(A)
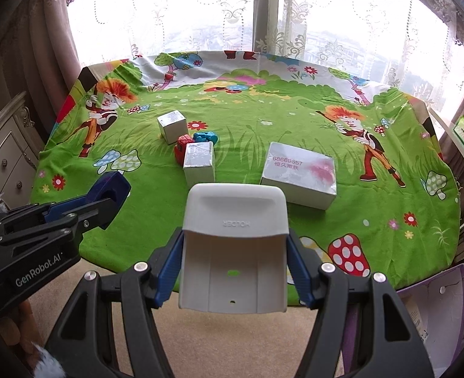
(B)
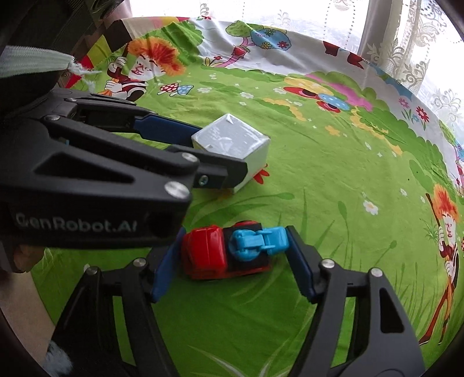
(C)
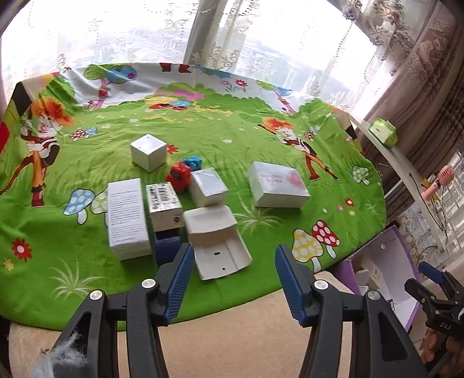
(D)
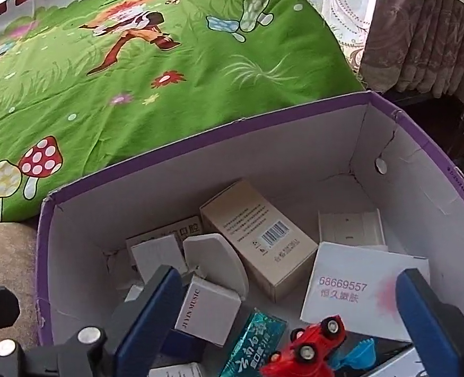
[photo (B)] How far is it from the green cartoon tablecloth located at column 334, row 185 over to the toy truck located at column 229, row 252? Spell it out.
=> five inches
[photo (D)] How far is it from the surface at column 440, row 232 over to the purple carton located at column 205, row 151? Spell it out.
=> eight inches
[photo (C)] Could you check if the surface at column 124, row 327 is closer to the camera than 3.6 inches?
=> no
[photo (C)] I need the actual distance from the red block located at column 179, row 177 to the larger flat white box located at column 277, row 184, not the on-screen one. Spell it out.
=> six inches
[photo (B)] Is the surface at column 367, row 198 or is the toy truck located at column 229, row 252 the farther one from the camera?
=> the surface at column 367, row 198
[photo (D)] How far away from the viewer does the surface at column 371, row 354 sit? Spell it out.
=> seven inches
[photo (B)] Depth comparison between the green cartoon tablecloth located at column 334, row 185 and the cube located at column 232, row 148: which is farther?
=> the green cartoon tablecloth
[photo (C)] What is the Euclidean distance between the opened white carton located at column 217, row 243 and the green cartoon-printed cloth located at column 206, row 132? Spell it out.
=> ten inches
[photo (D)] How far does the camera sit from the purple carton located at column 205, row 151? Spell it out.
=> ten inches
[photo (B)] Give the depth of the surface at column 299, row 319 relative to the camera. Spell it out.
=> three inches
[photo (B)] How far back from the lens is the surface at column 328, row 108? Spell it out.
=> nine inches
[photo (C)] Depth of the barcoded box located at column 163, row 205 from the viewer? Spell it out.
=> seven inches
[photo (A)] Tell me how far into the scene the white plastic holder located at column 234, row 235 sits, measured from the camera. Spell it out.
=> four inches
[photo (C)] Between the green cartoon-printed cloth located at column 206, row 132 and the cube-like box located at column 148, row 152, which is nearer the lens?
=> the cube-like box
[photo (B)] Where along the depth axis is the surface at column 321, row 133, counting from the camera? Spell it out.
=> seven inches
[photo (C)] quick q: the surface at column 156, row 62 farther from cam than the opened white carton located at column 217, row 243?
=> yes
